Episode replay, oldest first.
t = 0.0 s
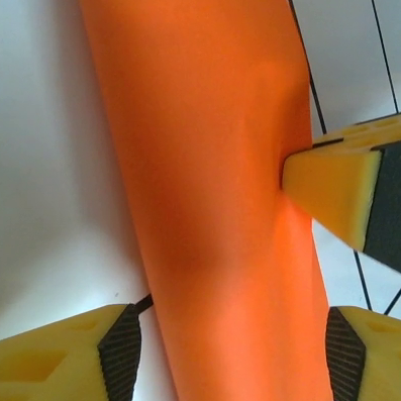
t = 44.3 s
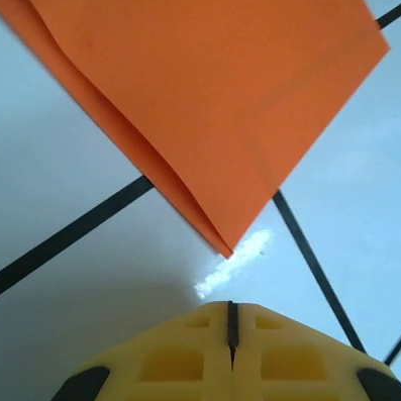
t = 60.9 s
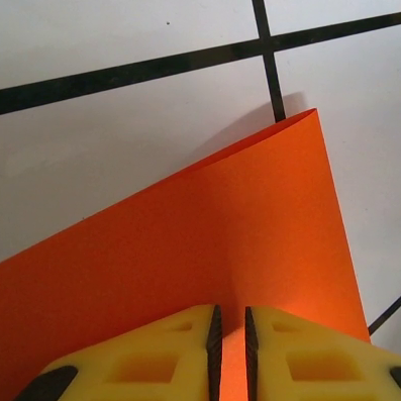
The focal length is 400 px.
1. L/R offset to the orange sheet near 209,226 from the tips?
Left 5 mm.
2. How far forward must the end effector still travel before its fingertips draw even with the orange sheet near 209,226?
About 6 mm.
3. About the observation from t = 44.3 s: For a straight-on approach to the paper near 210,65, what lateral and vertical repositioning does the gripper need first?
Left 6 mm / up 52 mm.
